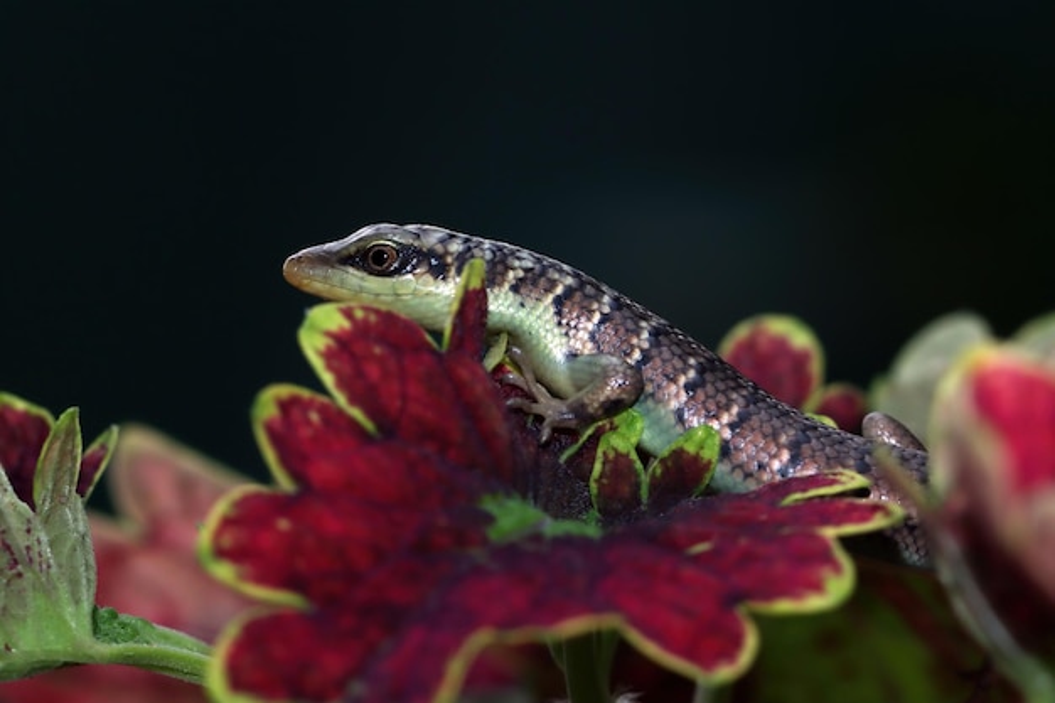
What distance separates the green stem at pixel (155, 658) from the camera (cm)? Tell me briefly.
That's 17.0 centimetres.
please estimate depth for point (737, 563)
I need it in cm. Tell me briefly.
Somewhere near 14.8 centimetres.
Not the pixel distance, the real one: how far is the green stem at pixel (155, 658) from point (779, 331) (cm)? Tell me briefly.
Best guess: 10.5 centimetres.
